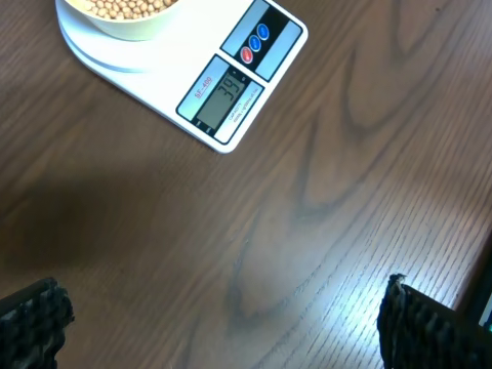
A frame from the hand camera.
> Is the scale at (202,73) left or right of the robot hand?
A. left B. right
A
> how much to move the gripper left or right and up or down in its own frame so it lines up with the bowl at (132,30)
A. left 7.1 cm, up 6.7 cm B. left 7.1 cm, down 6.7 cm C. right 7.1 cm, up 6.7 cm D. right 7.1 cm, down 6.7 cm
A
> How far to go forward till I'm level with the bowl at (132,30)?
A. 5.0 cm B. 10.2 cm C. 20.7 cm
C
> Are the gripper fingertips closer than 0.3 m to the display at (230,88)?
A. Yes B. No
A
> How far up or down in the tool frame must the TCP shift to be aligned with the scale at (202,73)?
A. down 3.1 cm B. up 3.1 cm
B
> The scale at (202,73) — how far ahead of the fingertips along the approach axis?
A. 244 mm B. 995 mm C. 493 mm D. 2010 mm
A
